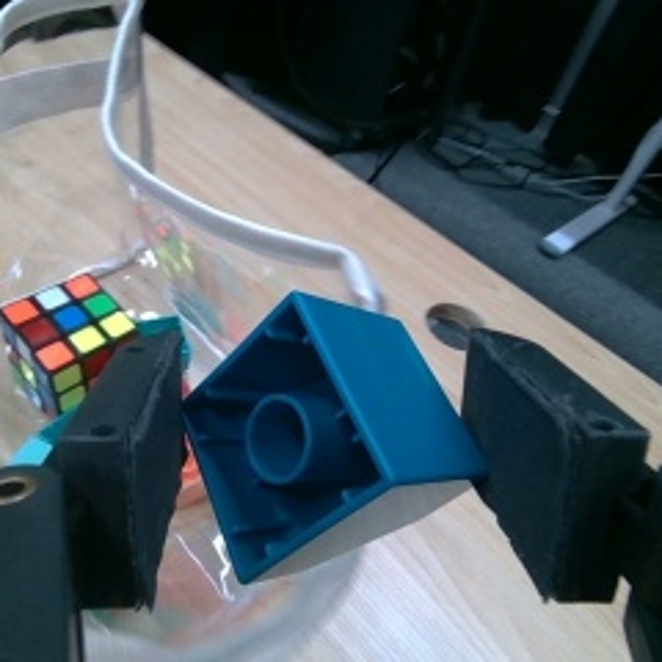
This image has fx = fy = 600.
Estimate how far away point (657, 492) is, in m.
0.064
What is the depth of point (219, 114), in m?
0.614
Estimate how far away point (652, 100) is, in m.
1.802
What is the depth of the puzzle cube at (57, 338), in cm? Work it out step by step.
Physical size ≈ 7.0 cm
Edges: (17, 379), (103, 293)
Size in the image = √((103 - 17)² + (379 - 293)²) = 122 px
Distance from the camera = focal length × physical size / size in the image = 600 × 7.0 / 122 = 34.4 cm
